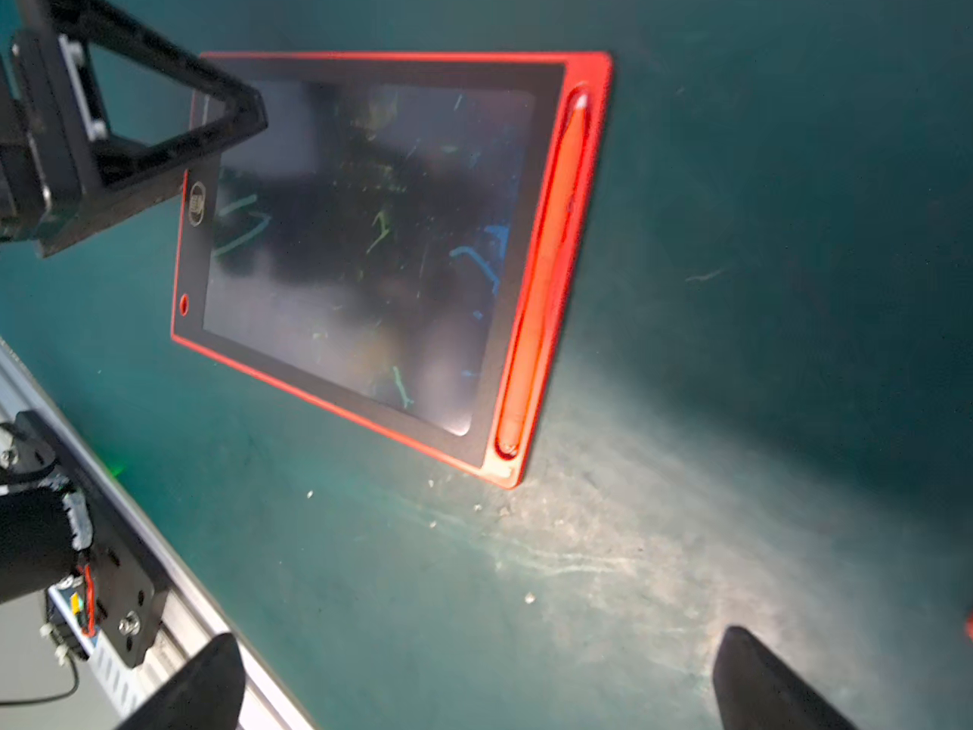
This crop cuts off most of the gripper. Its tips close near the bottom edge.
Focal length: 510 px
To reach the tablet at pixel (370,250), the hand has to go left.
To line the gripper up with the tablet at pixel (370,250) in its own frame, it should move 4.8cm to the left and 3.6cm up.
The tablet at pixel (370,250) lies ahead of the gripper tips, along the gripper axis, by 16.0cm.
